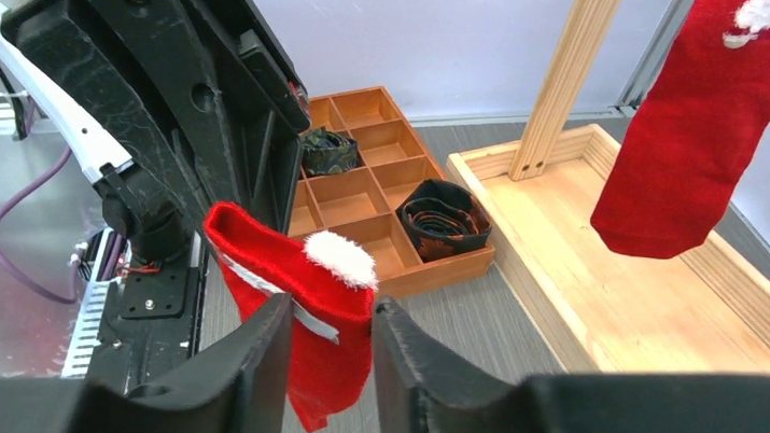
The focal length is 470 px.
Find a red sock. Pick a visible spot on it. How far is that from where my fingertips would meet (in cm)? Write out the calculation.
Where the fingertips would meet: at (328, 304), depth ≈ 14.9 cm
Red sock: at (728, 75), depth ≈ 26.1 cm
Ahead = object depth − fingertip depth = 26.1 − 14.9 = 11.2 cm
Right of the fingertips ≈ 22.5 cm
Down from the fingertips ≈ -11.6 cm
Distance = √(ahead² + right² + down²) = √(11.2² + 22.5² + (-11.6)²) = 27.7 cm
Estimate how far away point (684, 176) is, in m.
0.310
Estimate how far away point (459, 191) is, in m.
0.536
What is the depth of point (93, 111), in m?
0.157
